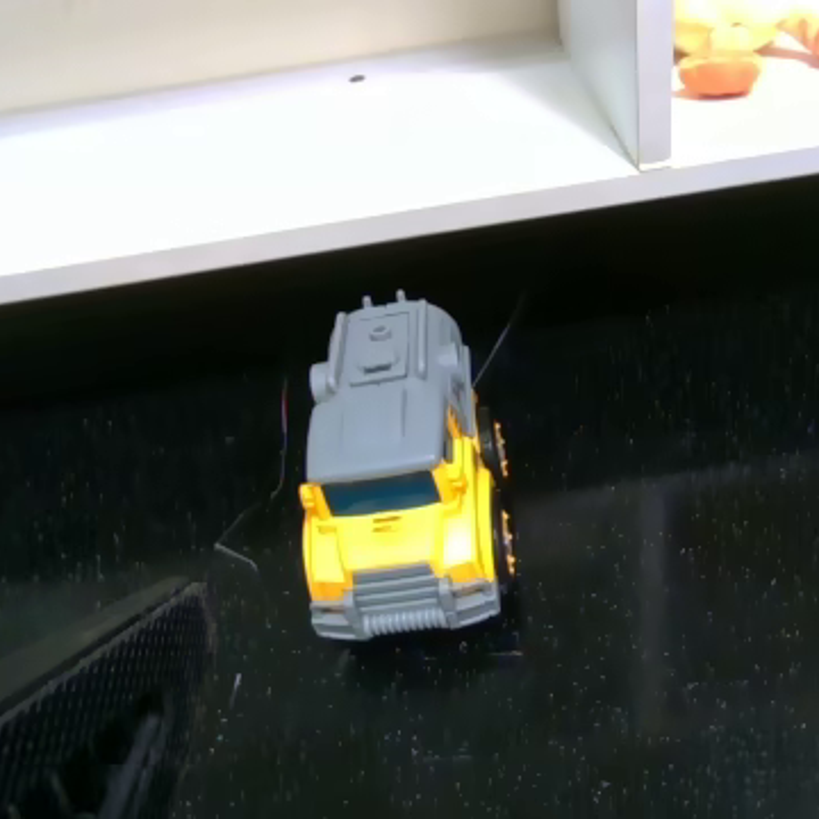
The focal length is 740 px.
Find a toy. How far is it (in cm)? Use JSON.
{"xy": [406, 526], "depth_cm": 21.3}
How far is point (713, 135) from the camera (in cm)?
29.1
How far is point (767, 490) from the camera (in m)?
0.274
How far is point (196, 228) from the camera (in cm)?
27.0
